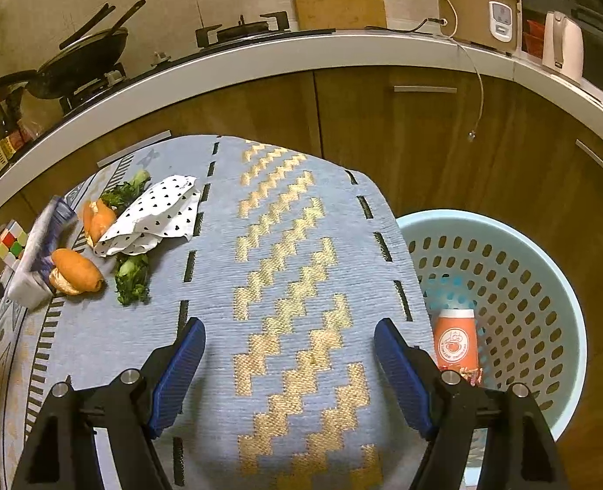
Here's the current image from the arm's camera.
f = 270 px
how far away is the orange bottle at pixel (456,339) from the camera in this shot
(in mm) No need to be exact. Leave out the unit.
292
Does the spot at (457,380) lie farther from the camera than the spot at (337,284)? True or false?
False
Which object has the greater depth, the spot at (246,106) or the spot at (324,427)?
spot at (246,106)
